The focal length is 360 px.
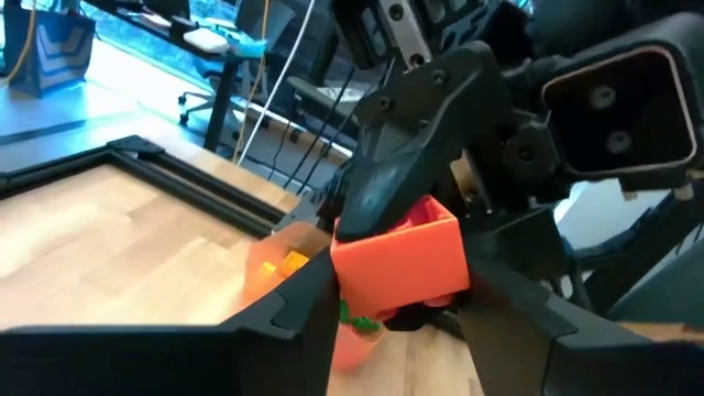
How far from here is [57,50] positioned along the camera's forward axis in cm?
229.3

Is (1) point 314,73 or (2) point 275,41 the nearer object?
(1) point 314,73

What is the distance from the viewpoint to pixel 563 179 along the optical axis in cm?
14.9

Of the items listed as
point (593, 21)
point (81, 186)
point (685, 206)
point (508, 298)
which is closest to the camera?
point (508, 298)

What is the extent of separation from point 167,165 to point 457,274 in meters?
0.609

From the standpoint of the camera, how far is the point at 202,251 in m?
0.478

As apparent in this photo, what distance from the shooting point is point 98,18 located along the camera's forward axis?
278.3cm

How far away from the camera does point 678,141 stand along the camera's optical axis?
0.123 metres

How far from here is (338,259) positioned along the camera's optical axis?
90 millimetres

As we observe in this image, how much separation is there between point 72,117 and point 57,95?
12.71 inches

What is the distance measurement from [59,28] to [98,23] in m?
0.642

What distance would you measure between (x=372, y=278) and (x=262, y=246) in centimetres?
37.3

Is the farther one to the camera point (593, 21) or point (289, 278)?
point (593, 21)

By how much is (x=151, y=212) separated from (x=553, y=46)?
1.683 ft

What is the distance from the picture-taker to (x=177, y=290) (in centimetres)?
41.0

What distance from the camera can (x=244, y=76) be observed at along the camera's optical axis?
242.9cm

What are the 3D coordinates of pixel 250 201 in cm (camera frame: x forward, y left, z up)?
(59.2, 17.4, 0.0)

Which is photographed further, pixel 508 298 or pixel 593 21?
pixel 593 21

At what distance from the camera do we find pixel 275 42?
8.825 ft

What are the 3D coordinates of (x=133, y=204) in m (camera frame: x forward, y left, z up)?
(0.499, 0.313, -0.003)

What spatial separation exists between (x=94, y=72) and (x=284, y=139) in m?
1.531

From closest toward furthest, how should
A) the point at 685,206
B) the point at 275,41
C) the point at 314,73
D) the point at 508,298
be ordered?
the point at 508,298, the point at 685,206, the point at 314,73, the point at 275,41

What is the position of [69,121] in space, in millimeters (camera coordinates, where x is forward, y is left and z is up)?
(2189, 1774, 498)
